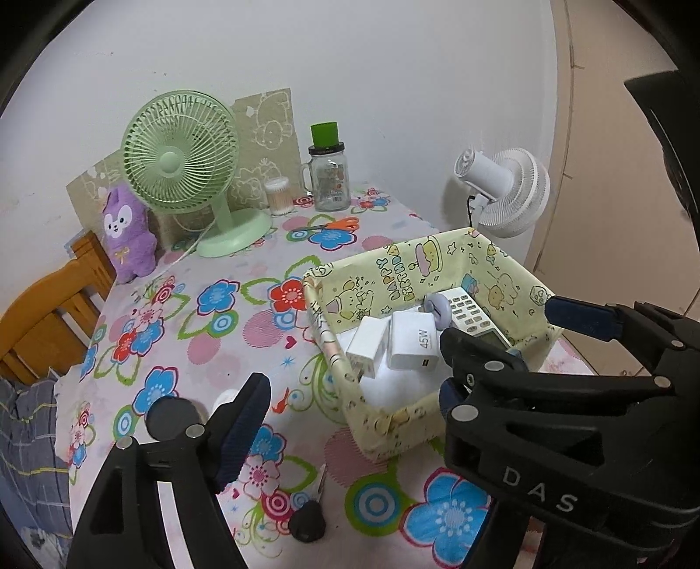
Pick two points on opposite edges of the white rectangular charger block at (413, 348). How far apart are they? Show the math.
Physical size: about 5.9 cm
Endpoints: (413, 311), (413, 369)
Size in the image = 369 - 311 = 58 px
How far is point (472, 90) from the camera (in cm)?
55.6
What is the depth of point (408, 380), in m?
0.249
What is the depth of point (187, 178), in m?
0.318
